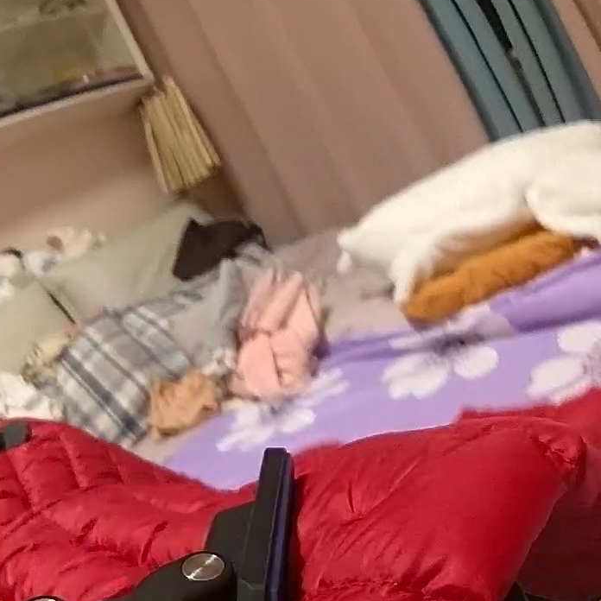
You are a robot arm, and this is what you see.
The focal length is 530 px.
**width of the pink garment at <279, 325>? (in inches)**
6.5 inches

